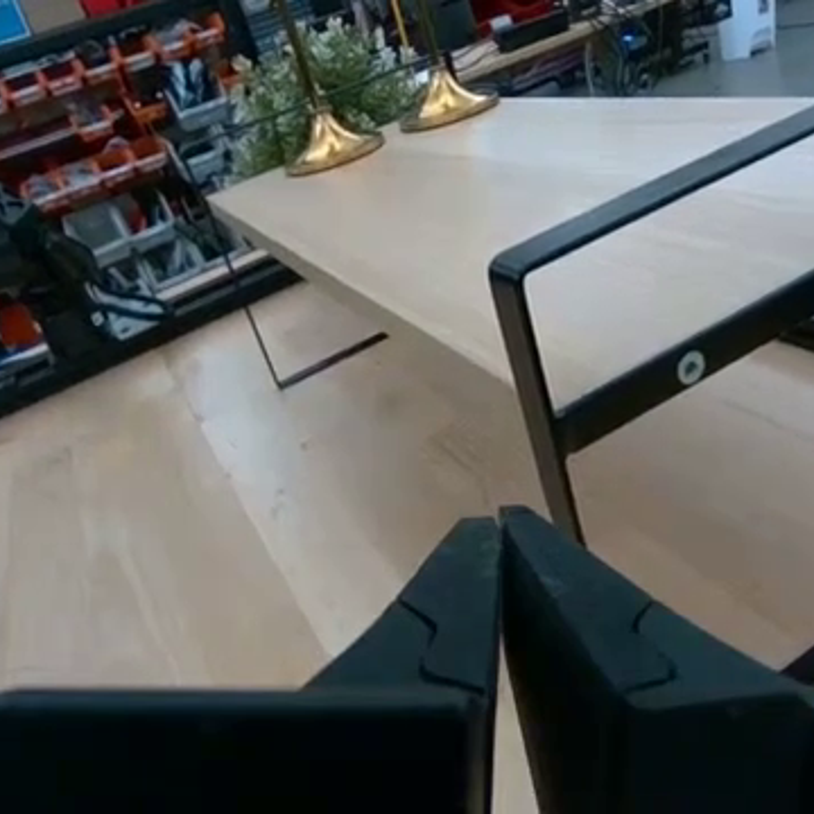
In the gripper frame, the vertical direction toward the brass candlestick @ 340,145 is up.
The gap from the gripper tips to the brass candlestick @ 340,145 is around 0.387 m.
